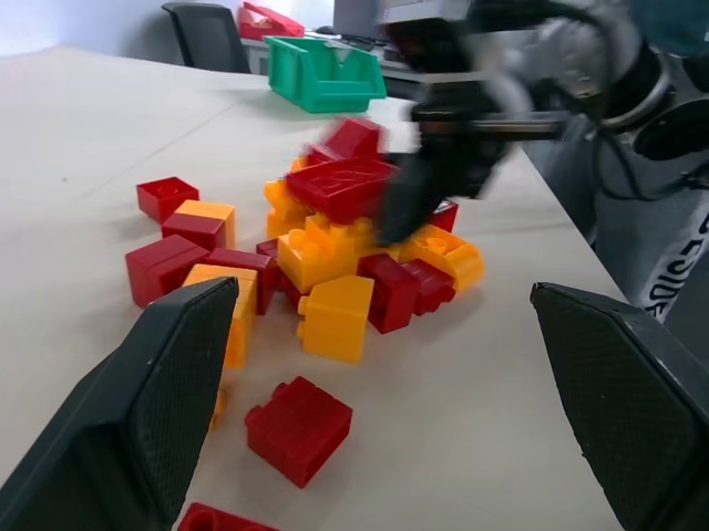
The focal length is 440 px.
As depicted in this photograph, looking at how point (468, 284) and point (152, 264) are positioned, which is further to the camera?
point (468, 284)

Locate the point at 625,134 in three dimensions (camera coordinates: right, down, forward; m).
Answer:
(0.204, -0.101, 0.325)

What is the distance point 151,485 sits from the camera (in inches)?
2.44

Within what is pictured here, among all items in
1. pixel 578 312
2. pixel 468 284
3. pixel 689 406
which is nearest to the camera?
pixel 689 406

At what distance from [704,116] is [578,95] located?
11.5 centimetres

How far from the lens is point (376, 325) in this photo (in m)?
0.242

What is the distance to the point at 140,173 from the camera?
1.252ft

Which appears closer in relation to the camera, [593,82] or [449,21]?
[449,21]

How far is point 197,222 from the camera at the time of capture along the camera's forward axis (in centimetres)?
25.6

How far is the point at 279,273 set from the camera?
9.58 inches

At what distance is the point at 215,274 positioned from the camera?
21.0cm

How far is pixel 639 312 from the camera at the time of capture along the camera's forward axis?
0.074m

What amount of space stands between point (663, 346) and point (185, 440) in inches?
3.05

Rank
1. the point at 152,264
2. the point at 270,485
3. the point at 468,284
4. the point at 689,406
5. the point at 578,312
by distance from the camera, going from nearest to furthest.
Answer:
the point at 689,406 < the point at 578,312 < the point at 270,485 < the point at 152,264 < the point at 468,284

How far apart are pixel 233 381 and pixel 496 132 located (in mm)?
175

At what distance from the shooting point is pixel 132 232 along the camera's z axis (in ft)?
0.972

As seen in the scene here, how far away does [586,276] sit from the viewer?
342 mm

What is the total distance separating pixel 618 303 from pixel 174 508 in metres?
0.083

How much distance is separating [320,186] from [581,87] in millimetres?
177

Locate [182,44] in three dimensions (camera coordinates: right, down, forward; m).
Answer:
(-0.432, -0.560, 1.084)

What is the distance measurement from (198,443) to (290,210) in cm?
22.2

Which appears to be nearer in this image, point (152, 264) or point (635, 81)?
point (152, 264)

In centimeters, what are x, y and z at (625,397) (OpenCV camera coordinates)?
(4.3, 2.1, 6.8)
